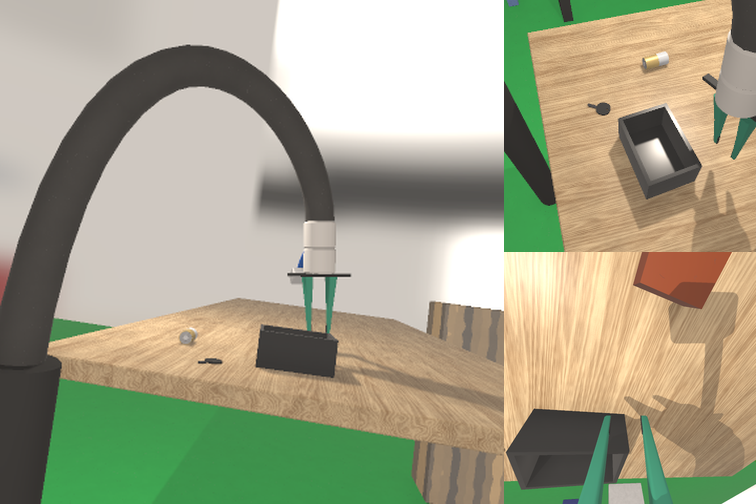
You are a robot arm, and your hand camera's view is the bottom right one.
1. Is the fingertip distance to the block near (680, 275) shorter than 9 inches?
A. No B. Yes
B. Yes
